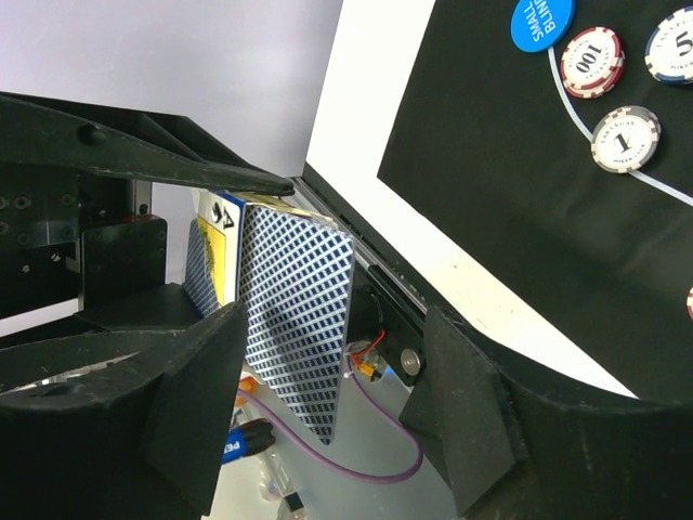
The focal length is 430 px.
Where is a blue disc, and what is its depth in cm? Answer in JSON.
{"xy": [539, 22], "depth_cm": 32.6}
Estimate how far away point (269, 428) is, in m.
0.845
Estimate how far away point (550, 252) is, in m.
0.343
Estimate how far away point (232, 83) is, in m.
0.571
